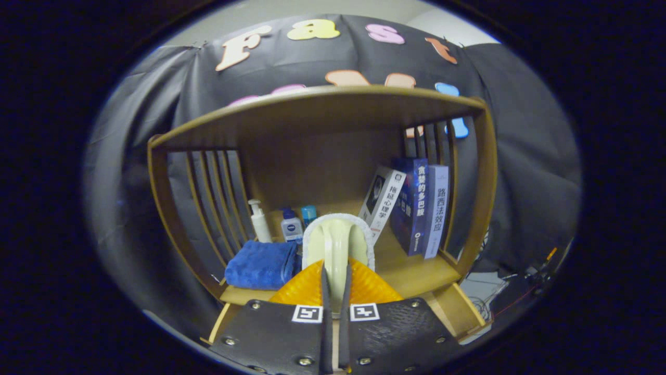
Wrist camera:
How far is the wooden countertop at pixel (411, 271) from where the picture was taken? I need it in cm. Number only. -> 32.4
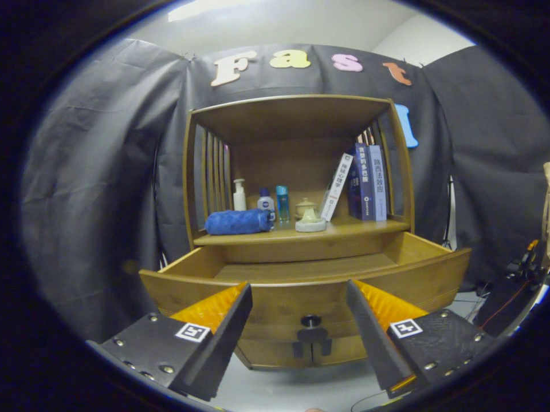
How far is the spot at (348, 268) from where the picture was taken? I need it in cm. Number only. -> 38.3
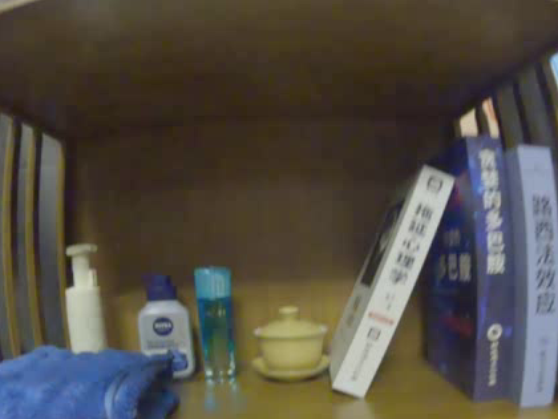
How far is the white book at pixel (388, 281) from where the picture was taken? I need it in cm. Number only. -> 37.7
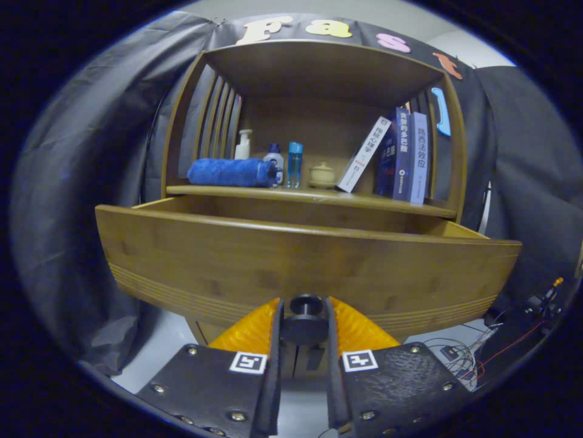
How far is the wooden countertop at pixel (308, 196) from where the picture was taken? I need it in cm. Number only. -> 28.5
